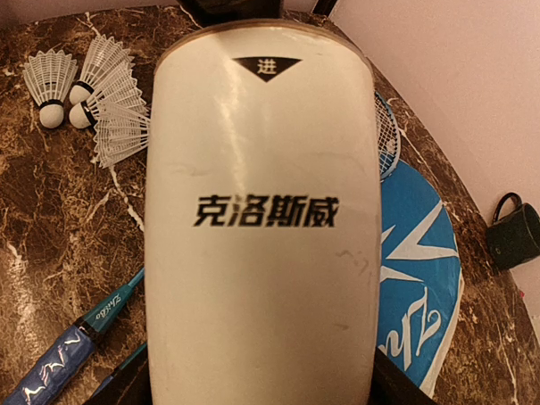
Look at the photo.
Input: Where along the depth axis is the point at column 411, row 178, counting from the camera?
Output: 0.380 m
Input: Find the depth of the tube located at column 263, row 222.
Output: 0.053 m
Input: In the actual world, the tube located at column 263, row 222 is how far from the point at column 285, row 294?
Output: 0.013 m
